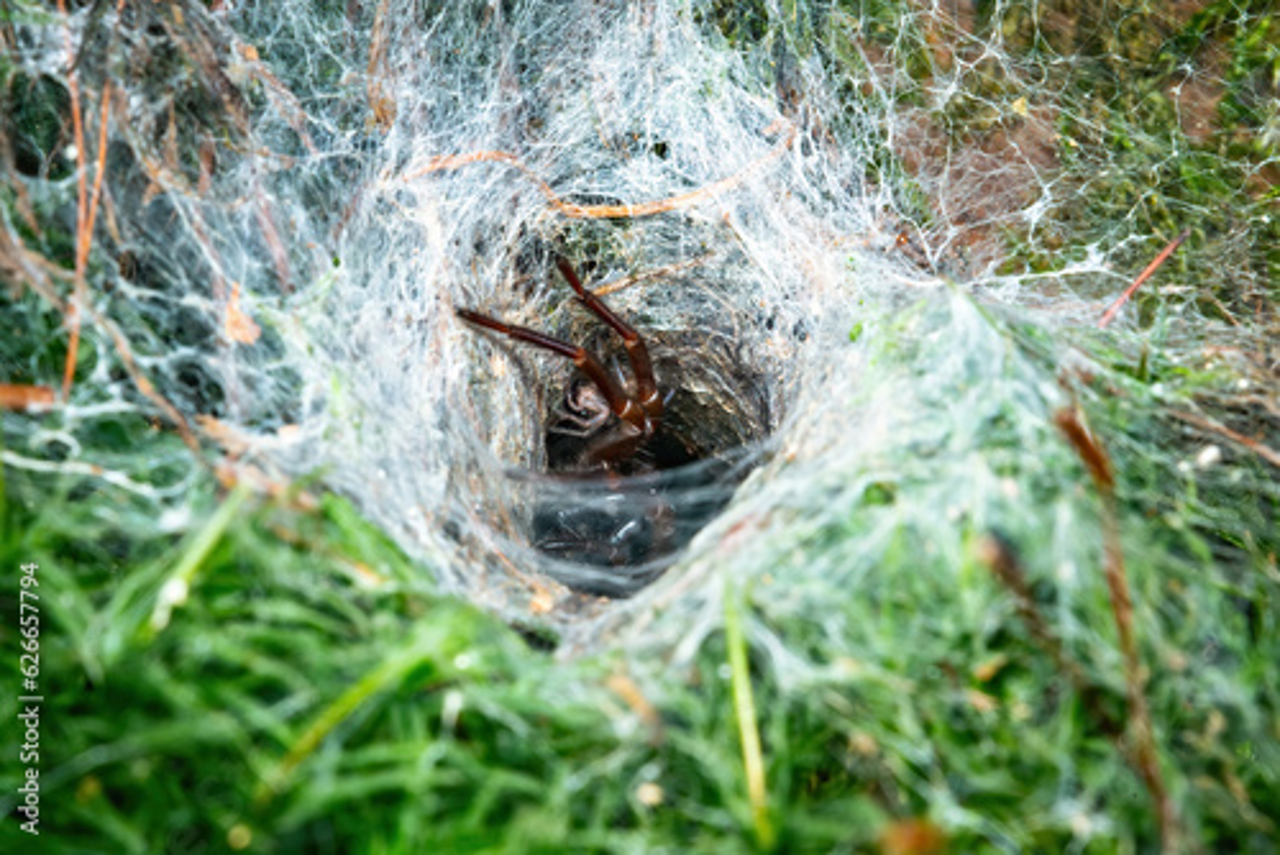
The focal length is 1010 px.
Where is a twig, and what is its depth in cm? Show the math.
Location: (605, 211)
Opposite edges: (405, 180), (779, 154)
Size in pixels = √((779 - 405)² + (180 - 154)²) = 375 px
Real size ≈ 5.0 cm
Depth = focal length × real size / size in pixels = 1010 × 5.0 / 375 = 13.5 cm
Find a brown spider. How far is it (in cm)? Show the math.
Location: (605, 392)
Opposite edges: (556, 257), (643, 446)
Size in pixels = √((643 - 556)² + (446 - 257)²) = 208 px
Real size ≈ 3.1 cm
Depth = focal length × real size / size in pixels = 1010 × 3.1 / 208 = 15.1 cm
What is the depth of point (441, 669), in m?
0.08
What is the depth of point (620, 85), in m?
0.14
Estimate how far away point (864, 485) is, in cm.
9.2
